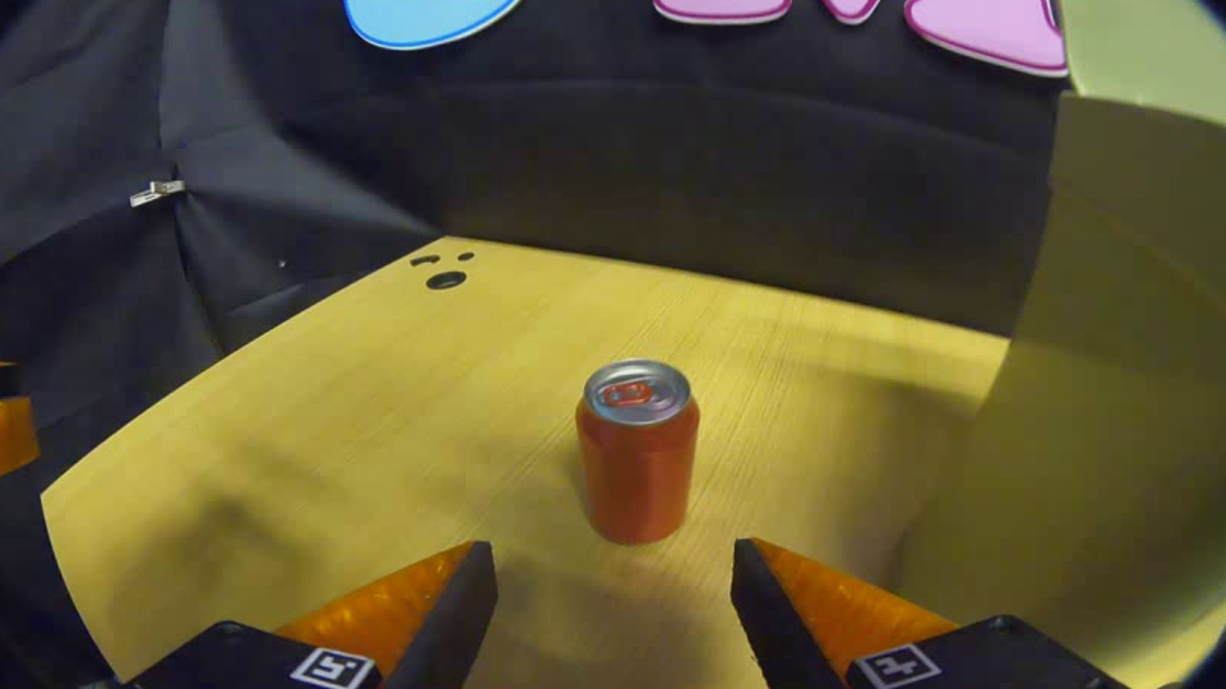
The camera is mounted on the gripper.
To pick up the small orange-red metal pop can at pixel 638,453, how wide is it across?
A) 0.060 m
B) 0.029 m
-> A
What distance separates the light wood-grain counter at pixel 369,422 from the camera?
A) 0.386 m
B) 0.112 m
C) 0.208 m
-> A
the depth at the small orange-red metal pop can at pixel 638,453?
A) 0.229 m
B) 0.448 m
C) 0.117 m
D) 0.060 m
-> A
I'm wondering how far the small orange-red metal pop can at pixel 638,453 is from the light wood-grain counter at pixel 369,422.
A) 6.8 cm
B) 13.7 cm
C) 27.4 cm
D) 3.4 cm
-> C
